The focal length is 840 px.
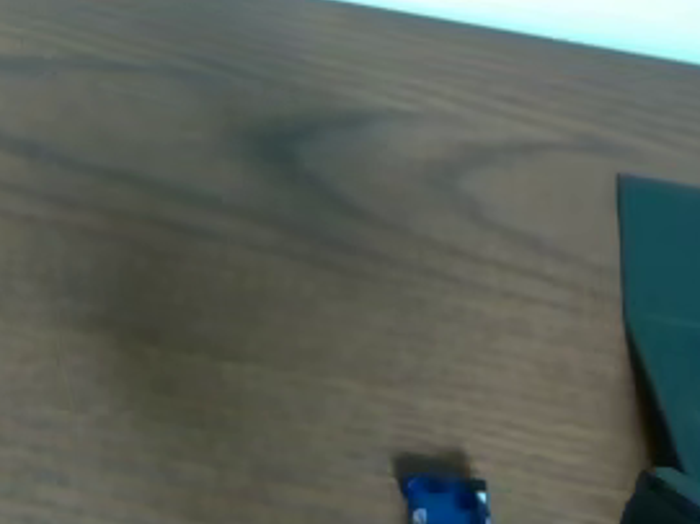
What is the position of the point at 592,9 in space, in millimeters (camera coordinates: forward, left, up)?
(504, -139, 148)

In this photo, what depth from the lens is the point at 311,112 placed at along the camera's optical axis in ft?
1.408

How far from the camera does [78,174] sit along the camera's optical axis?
387 mm

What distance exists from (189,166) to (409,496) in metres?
0.181

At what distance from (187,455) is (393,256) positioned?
5.30 inches

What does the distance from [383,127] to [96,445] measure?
0.211 metres

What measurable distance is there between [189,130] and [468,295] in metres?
0.157

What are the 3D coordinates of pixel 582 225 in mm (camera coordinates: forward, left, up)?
(437, -113, 19)

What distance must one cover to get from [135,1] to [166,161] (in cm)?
10.0

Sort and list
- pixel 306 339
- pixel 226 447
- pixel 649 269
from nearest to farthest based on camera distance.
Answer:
1. pixel 226 447
2. pixel 306 339
3. pixel 649 269

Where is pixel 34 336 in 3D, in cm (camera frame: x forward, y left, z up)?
(35.3, 13.8, -3.3)

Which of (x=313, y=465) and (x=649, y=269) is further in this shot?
(x=649, y=269)

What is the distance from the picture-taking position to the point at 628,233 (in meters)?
0.440

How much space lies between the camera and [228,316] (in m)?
0.376

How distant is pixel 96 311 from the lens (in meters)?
0.364

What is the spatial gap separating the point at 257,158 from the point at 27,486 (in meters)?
0.185

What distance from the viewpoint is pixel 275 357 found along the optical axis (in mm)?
374

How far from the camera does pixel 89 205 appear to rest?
1.254ft

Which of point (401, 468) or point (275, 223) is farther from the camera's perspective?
point (275, 223)

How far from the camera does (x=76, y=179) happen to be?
386 millimetres

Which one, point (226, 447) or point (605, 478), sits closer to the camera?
point (226, 447)

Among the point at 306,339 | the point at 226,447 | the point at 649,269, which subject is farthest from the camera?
the point at 649,269

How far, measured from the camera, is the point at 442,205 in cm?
42.4
